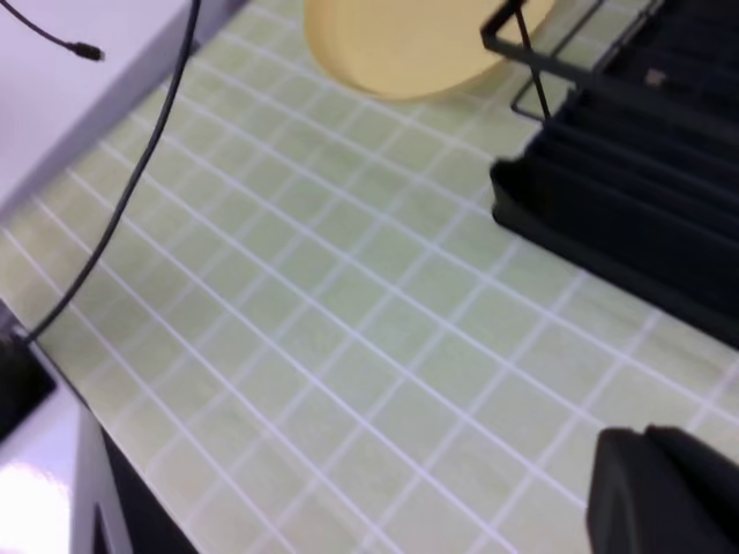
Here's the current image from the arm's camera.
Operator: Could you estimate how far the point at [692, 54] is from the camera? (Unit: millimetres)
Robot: I'd estimate 468 mm.
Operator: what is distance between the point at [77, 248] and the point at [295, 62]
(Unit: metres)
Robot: Roughly 0.245 m in a straight line.
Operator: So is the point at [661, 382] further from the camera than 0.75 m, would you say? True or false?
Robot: False.
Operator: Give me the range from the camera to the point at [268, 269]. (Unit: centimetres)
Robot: That's 50.8 cm.
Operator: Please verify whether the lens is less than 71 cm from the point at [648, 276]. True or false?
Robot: True.
